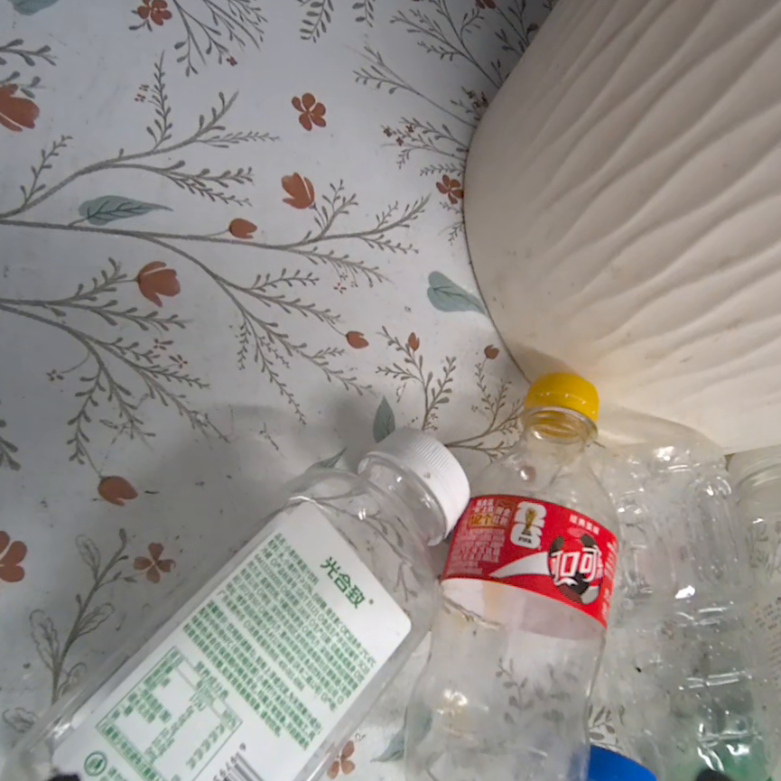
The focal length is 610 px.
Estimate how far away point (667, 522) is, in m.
0.241
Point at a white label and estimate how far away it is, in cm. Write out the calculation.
Pixel: (228, 699)
Endpoints: (167, 624), (307, 759)
Span in pixels = √((307 - 167)² + (759 - 624)²) = 194 px
Physical span ≈ 5.5 cm
Depth = focal length · physical span / span in pixels = 610 · 5.5 / 194 = 17.3 cm
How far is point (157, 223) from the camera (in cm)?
23.1
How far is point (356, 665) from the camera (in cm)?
18.9
